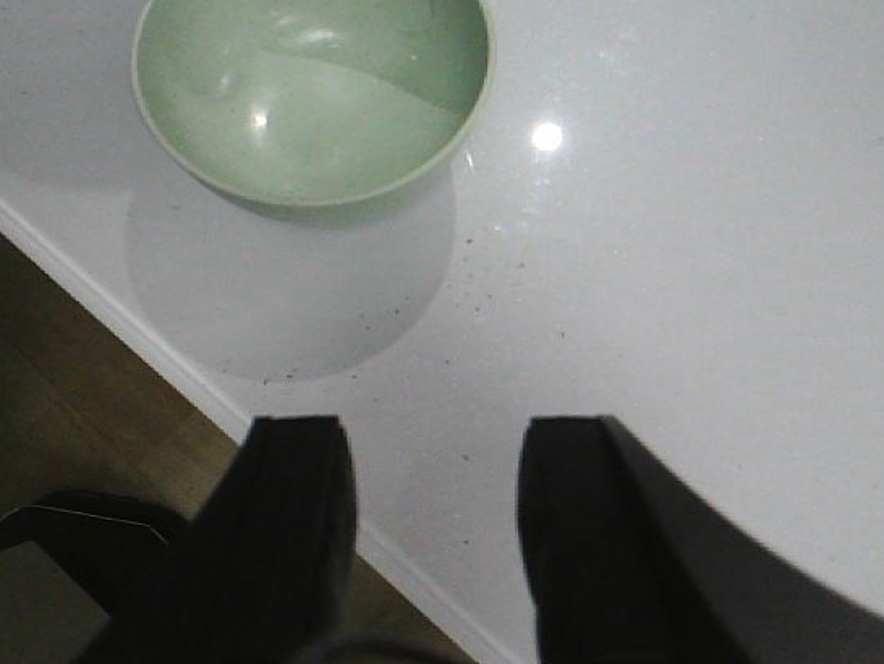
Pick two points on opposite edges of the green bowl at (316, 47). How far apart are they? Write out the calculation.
Physical size ≈ 12.8 cm
Edges: (133, 58), (491, 58)
Apparent size = 491 - 133 = 358 px
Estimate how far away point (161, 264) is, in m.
0.327
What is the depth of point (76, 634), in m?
0.696
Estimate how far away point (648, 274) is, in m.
0.329
